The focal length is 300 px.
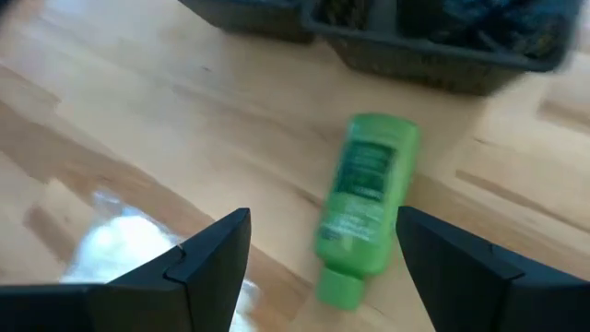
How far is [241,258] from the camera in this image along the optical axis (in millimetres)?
91

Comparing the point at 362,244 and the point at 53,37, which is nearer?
the point at 362,244

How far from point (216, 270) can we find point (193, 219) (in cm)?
13.6

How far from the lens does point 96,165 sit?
0.773 feet

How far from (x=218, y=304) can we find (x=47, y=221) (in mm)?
241

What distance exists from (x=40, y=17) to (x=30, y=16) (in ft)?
0.05

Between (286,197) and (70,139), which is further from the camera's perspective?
(70,139)

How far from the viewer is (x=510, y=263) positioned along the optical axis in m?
0.06

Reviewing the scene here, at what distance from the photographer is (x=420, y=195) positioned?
162 mm

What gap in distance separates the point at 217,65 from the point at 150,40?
3.13 inches

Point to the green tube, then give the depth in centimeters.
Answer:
(361, 205), 14.5 centimeters

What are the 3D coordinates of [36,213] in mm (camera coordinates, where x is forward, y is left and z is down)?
(240, 215, 38)

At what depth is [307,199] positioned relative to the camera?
179mm

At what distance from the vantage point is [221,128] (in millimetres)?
211

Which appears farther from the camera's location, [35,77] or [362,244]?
[35,77]

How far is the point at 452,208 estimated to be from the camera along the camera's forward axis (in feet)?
0.51

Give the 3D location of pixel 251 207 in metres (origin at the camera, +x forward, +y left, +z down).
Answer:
(0.188, 0.031, 0.026)

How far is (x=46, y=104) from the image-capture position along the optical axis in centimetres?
27.4
